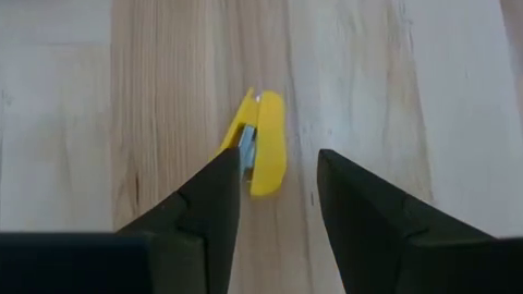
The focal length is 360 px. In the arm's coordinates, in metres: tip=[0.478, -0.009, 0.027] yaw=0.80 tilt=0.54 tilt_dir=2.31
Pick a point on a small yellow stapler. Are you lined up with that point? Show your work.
Small yellow stapler: pixel (263, 144)
Going straight down, the gripper lands at: (272, 162)
Error right in the image ~ -0.003 m
Error up in the image ~ 0.006 m
Image right, in the arm's axes = (cos(yaw), sin(yaw)) = (cos(0.80), sin(0.80)) = (0.697, 0.717)
Image up, in the arm's axes = (-sin(yaw), cos(yaw)) = (-0.717, 0.697)
Move = error right * image right + error up * image up = -0.003 * (0.697, 0.717) + 0.006 * (-0.717, 0.697) = (-0.006, 0.002) m
New position = tip + move = (0.478, -0.009) + (-0.006, 0.002) = (0.472, -0.007) m
Distance to move = sqrt((-0.006)**2 + 0.002**2) = 0.006 m
Lined up (within 0.02 m)? 0.006 < 0.02, so yes
